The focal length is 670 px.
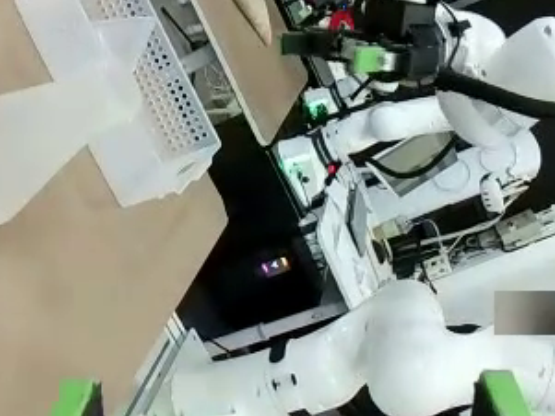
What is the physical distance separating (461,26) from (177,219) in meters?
0.431

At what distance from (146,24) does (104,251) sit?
34.3cm

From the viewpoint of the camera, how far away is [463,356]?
0.798 meters

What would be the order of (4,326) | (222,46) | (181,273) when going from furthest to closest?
1. (222,46)
2. (181,273)
3. (4,326)

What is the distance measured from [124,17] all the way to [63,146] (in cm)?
44.5

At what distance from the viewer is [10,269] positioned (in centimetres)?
52.4

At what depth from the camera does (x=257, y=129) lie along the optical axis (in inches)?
73.24

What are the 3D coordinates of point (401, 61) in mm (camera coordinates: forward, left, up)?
(623, -118, 141)

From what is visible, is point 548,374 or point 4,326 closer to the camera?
point 4,326

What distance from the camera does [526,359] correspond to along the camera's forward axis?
790 millimetres

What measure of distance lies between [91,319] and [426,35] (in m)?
0.434

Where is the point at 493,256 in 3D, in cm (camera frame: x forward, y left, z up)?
(507.7, -170.4, -38.7)

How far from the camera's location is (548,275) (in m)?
4.473

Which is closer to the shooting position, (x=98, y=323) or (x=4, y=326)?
(x=4, y=326)

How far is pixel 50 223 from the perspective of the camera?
0.602m

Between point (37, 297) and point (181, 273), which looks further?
point (181, 273)

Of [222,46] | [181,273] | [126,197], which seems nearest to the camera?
[126,197]

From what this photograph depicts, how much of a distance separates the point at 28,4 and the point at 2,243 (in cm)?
29.2

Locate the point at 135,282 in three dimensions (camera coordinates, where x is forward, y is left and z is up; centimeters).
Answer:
(70.6, 15.3, -8.0)

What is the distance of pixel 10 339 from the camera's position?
49.2cm

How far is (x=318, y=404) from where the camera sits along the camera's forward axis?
88.3cm

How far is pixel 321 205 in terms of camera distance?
7.034 feet

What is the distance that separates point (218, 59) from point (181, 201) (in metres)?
1.003
